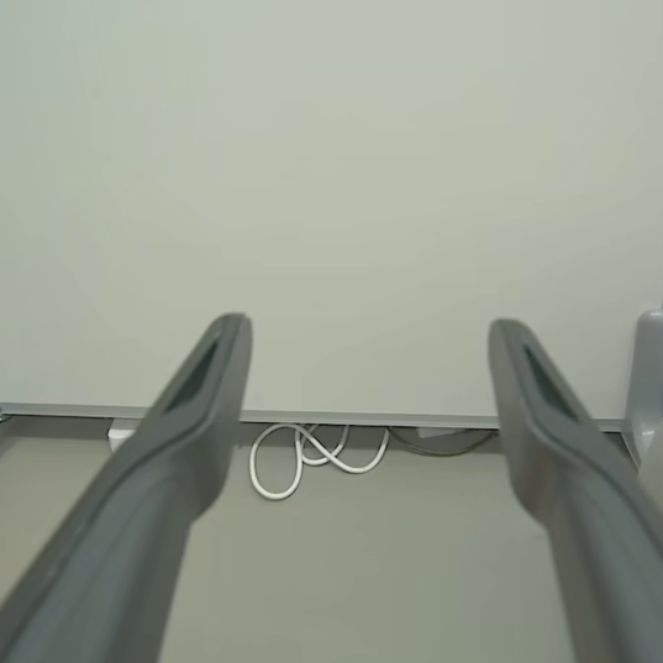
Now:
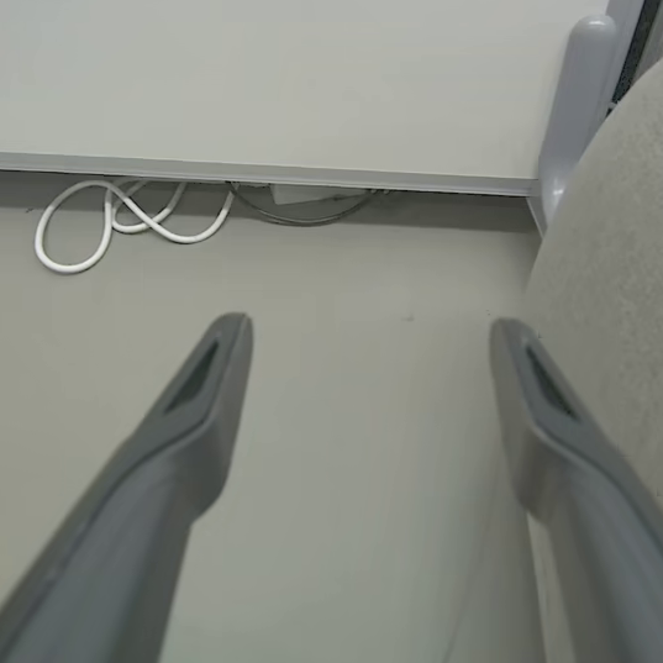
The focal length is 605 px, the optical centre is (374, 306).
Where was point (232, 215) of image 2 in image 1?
[389, 449]
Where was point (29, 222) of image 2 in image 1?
[241, 457]
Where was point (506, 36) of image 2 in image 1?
[590, 324]
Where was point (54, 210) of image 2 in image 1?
[258, 447]
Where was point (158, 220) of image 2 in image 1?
[335, 454]
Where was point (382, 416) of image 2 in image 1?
[522, 619]
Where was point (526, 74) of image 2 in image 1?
[608, 347]
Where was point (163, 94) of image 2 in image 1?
[347, 370]
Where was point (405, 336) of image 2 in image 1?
[533, 550]
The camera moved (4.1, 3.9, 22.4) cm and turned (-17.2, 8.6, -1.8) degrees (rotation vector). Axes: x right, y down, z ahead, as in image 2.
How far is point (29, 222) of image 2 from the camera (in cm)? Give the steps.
Same point in image 1: (241, 457)
Lens distortion: small
Corrected for the turn = (241, 457) rotated by (17.2, -8.6, 1.8) degrees = (145, 269)
Parallax in x = 145 - 29 = 116 px
Pixels from centre = 145 - 374 = -229 px
Depth = (focal length * move right - pixels from centre * move ahead) / parallax = (605 * 4.1 - (-229) * 22.4) / 116 = (2480.5 - (-5129.6)) / 116 = 7610.1 / 116 = 65.6 cm
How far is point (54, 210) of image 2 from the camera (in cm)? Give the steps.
Same point in image 1: (258, 447)
Lens distortion: small
Corrected for the turn = (258, 447) rotated by (17.2, -8.6, 1.8) degrees = (162, 259)
Parallax in x = 162 - 54 = 108 px
Pixels from centre = 162 - 374 = -212 px
Depth = (focal length * move right - pixels from centre * move ahead) / parallax = (605 * 4.1 - (-212) * 22.4) / 108 = (2480.5 - (-4748.8)) / 108 = 7229.3 / 108 = 66.9 cm
